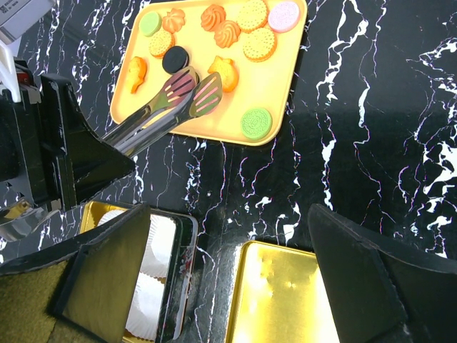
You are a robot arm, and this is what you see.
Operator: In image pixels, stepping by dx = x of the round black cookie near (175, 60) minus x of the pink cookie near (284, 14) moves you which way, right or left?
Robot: left
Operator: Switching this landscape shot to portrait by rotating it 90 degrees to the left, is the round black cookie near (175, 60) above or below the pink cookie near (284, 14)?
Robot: below
